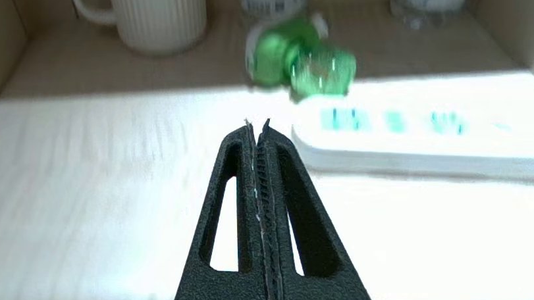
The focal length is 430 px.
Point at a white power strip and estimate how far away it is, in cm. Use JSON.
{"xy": [426, 139], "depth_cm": 27.1}
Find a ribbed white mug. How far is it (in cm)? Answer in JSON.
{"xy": [148, 21], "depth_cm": 38.2}
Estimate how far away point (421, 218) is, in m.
0.259
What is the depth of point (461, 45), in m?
0.392
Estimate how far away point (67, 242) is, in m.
0.262
